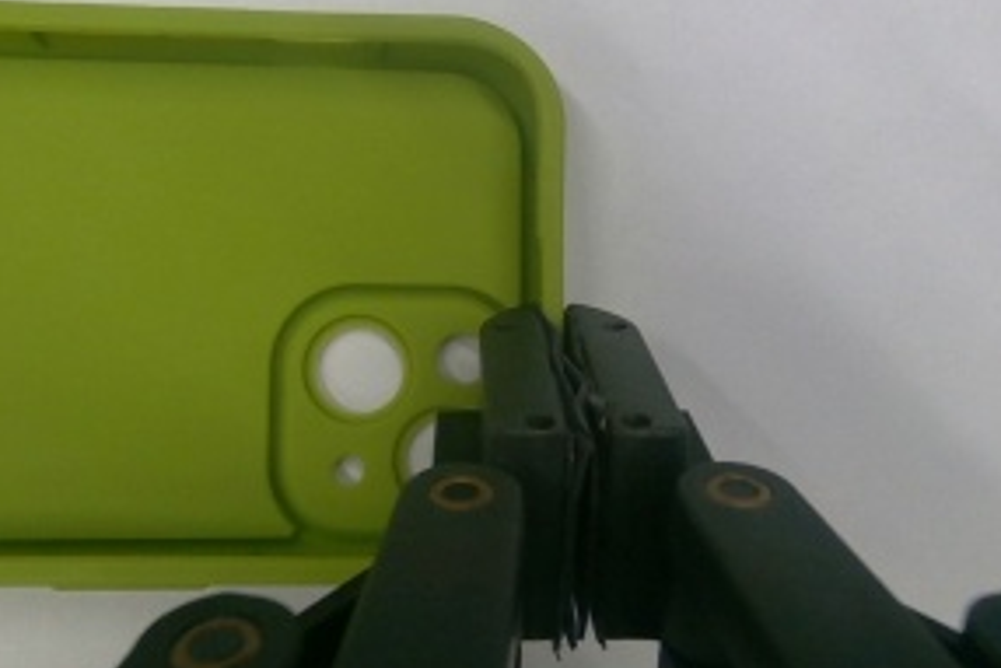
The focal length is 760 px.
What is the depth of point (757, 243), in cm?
11.8
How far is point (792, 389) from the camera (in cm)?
11.7
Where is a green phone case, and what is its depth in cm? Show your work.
Pixel: (96, 204)
Opposite edges: (154, 8), (154, 582)
Span in the image = 582 − 8 = 574 px
Actual span ≈ 6.8 cm
Depth = focal length × actual span / span in the image = 760 × 6.8 / 574 = 9.0 cm
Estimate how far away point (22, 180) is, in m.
0.093
